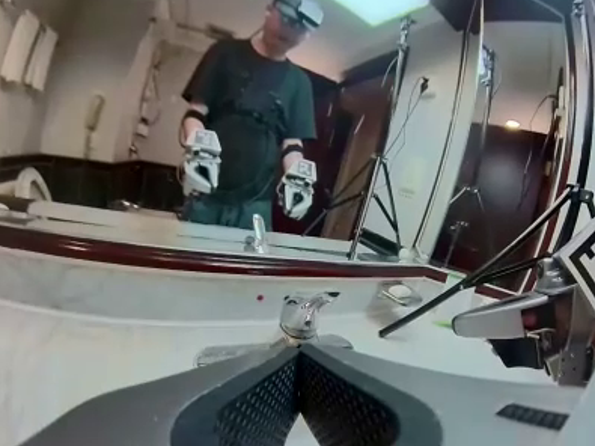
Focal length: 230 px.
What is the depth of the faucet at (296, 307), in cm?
31.5
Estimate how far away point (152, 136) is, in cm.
170.6
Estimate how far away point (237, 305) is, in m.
0.37
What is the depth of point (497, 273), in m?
0.35
